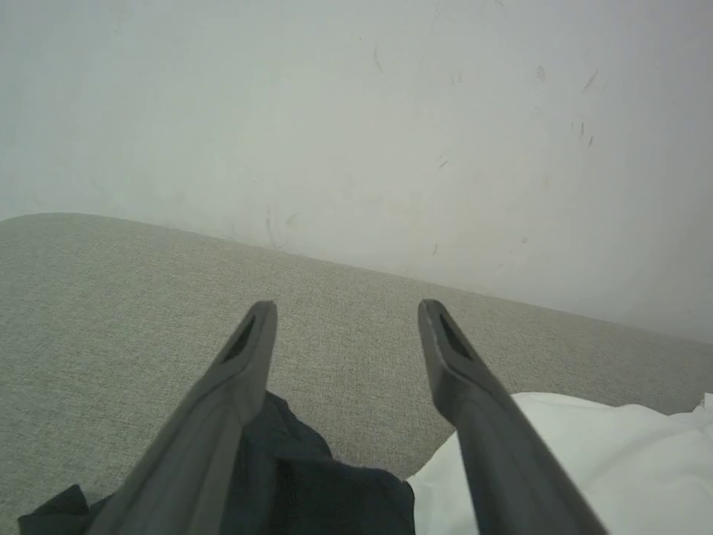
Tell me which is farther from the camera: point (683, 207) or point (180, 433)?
point (683, 207)

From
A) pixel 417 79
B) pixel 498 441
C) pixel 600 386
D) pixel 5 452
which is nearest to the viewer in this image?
pixel 498 441

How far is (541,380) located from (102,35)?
0.65m

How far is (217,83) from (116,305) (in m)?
0.34

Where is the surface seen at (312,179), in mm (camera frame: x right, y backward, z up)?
(-64, -536, 128)

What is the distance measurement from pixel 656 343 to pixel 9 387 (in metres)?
0.60

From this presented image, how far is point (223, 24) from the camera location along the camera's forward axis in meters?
0.45

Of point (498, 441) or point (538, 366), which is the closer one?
point (498, 441)

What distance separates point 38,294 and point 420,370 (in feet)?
1.00

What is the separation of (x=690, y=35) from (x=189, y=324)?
62.5cm

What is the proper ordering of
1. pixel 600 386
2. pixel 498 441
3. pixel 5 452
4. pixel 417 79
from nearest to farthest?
1. pixel 498 441
2. pixel 5 452
3. pixel 600 386
4. pixel 417 79

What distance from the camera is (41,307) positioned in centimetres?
27.5

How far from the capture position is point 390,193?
534mm

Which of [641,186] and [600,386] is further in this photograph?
[641,186]

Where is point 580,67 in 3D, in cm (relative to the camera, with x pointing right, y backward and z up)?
(27.4, -43.3, 24.5)

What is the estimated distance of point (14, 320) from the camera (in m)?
0.26

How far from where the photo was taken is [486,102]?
46.3 cm

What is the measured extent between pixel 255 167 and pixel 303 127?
0.09 metres

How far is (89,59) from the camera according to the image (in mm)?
483

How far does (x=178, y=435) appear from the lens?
0.208 ft

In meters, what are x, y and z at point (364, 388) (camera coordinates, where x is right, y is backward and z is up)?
(0.005, -0.255, -0.084)

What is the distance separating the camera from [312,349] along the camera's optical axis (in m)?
0.28

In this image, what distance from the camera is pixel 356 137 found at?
50.0 cm
